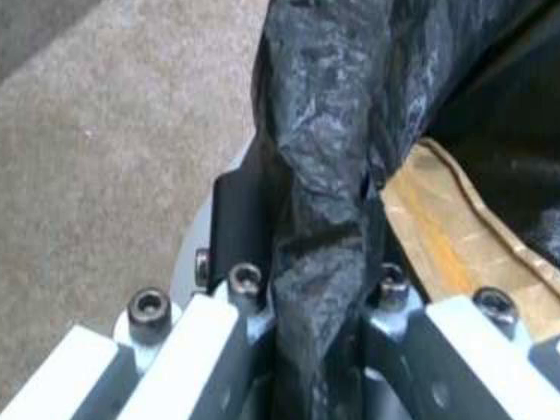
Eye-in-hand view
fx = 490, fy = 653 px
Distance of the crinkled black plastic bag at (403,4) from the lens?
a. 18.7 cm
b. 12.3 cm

b

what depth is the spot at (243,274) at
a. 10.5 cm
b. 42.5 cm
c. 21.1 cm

a

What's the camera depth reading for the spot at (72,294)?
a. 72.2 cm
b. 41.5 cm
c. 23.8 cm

b

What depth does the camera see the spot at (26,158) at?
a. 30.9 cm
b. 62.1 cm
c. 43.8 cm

c

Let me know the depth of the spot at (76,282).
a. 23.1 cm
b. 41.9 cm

b

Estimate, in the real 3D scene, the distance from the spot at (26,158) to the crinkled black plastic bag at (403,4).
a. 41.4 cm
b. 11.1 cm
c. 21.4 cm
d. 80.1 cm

a

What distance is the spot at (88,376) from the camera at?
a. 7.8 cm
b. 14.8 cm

a

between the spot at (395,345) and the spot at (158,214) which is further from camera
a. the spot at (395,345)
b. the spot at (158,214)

b

